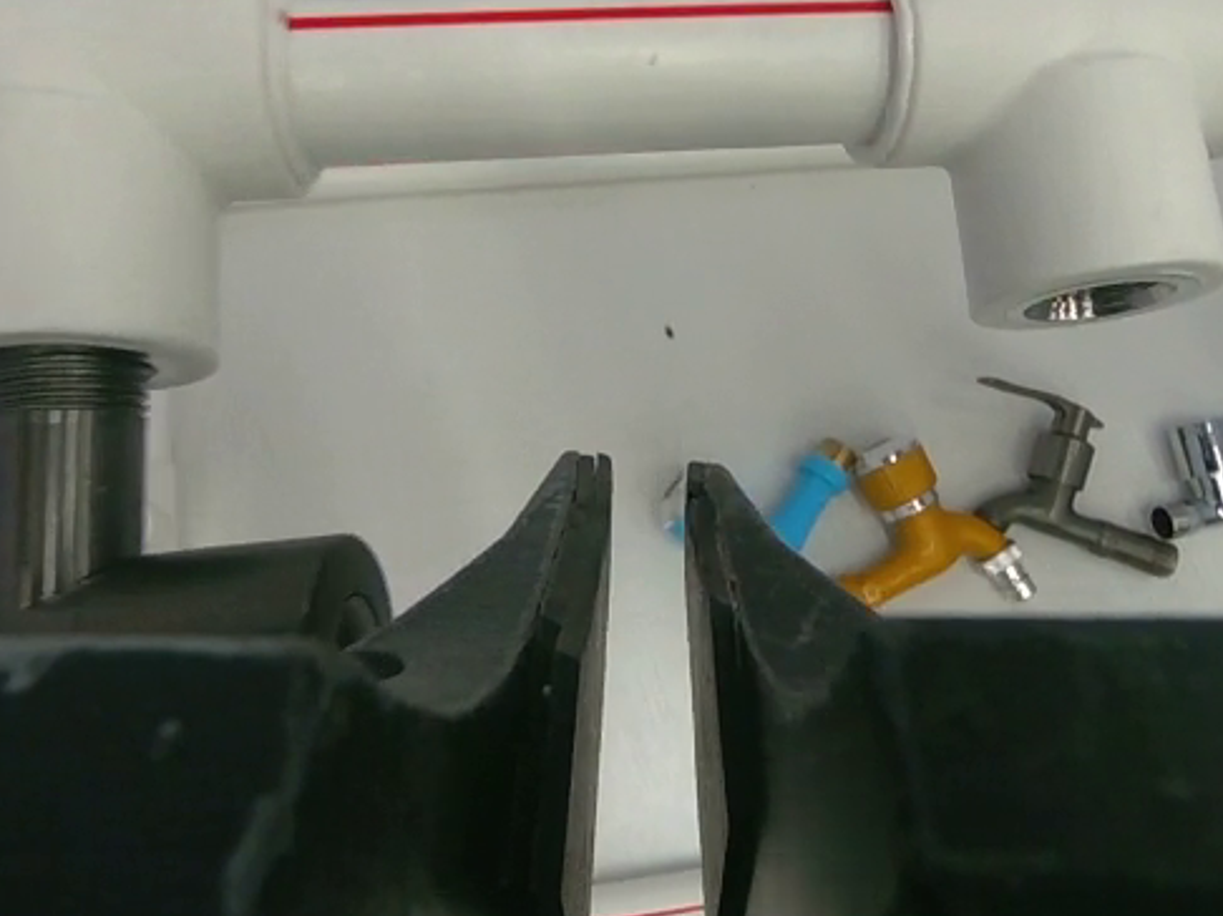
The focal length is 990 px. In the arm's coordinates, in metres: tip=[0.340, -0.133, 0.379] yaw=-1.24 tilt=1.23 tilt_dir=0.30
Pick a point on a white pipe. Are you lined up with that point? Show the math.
White pipe: at (476, 79)
Where the gripper would land if it went straight down: (590, 648)
Offset right in the picture ~ -0.025 m
Offset up in the picture ~ 0.049 m
Picture right, in the arm's axes = (cos(yaw), sin(yaw)) = (cos(-1.24), sin(-1.24)) = (0.325, -0.946)
Picture up, in the arm's axes = (-sin(yaw), cos(yaw)) = (0.946, 0.325)
Move = offset right * picture right + offset up * picture up = -0.025 * (0.325, -0.946) + 0.049 * (0.946, 0.325) = (0.038, 0.040) m
New position = tip + move = (0.340, -0.133) + (0.038, 0.040) = (0.378, -0.093) m
Length of the move = sqrt(0.038**2 + 0.040**2) = 0.055 m
Lined up (within 0.02 m)? 0.055 >= 0.02, so no
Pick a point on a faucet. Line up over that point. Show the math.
Faucet: at (1063, 451)
Where the gripper would land if it went straight down: (590, 648)
Offset right in the picture ~ 0.245 m
Offset up in the picture ~ 0.098 m
Picture right, in the arm's axes = (cos(yaw), sin(yaw)) = (cos(-1.24), sin(-1.24)) = (0.325, -0.946)
Picture up, in the arm's axes = (-sin(yaw), cos(yaw)) = (0.946, 0.325)
Move = offset right * picture right + offset up * picture up = 0.245 * (0.325, -0.946) + 0.098 * (0.946, 0.325) = (0.172, -0.200) m
New position = tip + move = (0.340, -0.133) + (0.172, -0.200) = (0.512, -0.333) m
Length of the move = sqrt(0.172**2 + (-0.200)**2) = 0.264 m
Lined up already (within 0.02 m)? 0.264 >= 0.02, so no
